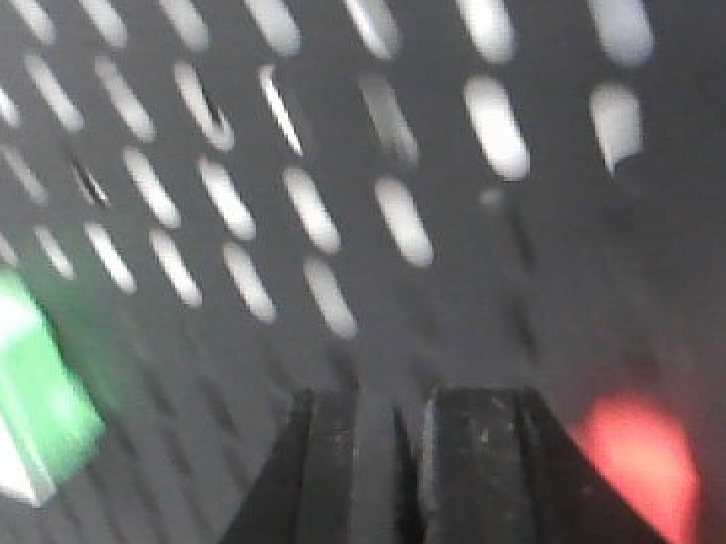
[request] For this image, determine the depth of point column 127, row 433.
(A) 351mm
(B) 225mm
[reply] B
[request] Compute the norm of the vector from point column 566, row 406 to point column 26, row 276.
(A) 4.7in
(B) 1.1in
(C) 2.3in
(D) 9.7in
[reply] A
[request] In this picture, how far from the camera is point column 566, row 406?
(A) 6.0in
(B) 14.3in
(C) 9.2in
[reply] A
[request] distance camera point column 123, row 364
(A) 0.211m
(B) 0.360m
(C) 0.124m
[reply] A
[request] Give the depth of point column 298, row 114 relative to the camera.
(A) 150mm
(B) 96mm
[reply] A
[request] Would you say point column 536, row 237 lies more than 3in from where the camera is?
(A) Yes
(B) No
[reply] A
